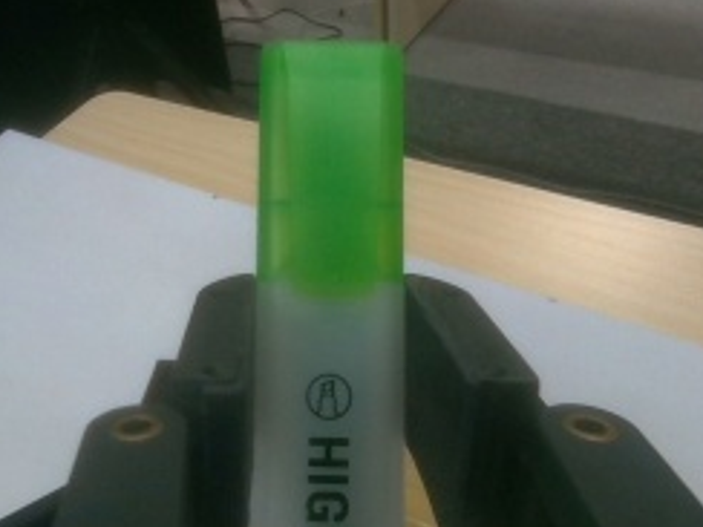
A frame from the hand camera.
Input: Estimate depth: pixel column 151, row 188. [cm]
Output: Around 39cm
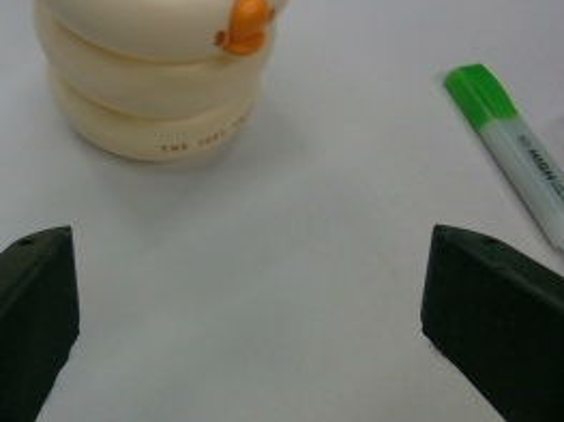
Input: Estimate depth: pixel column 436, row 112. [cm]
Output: Around 29cm
